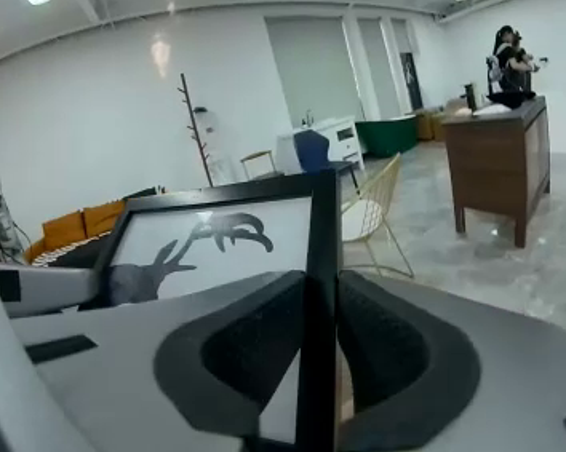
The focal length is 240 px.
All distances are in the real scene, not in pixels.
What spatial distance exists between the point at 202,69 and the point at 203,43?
36.0cm

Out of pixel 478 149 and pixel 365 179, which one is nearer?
pixel 478 149

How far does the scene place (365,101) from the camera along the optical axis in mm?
3624

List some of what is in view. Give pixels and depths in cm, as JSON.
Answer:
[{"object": "wooden cabinet", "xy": [499, 174], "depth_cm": 96.7}]

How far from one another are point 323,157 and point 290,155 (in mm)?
810

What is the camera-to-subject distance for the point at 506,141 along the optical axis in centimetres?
84.8

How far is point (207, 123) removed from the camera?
274.8cm

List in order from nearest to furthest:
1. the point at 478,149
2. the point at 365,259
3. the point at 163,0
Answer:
the point at 478,149
the point at 365,259
the point at 163,0

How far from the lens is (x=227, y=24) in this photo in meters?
2.512

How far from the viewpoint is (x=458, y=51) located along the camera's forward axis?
3.387m

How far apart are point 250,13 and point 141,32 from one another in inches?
59.65

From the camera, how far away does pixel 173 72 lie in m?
2.519

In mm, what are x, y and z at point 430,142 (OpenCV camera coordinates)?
(2510, -1307, 3444)

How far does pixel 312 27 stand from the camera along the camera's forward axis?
2.976m

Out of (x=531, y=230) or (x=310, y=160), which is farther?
(x=310, y=160)

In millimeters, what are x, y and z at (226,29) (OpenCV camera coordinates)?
(-875, -2542, 2531)

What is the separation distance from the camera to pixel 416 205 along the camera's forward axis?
6.319 ft

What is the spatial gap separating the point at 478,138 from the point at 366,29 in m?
3.878
